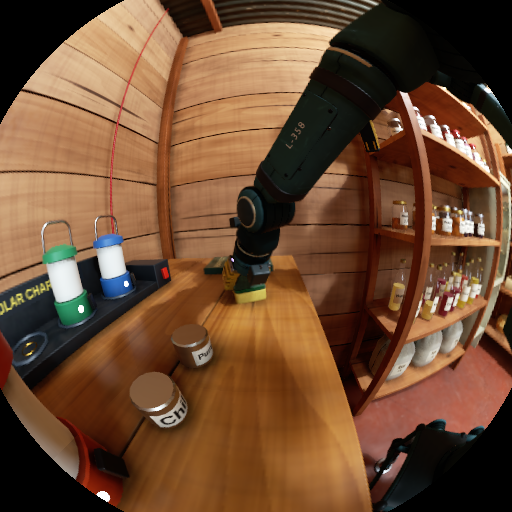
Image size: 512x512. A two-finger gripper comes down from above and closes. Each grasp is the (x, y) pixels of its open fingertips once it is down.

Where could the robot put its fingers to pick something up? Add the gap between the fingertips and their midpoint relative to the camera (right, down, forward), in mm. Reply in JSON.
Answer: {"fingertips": [[137, 422], [190, 390]], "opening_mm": 70, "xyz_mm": [-87, 144, 104]}

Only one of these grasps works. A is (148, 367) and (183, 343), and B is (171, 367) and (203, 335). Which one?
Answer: B

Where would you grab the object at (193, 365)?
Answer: [[170, 357], [219, 345]]

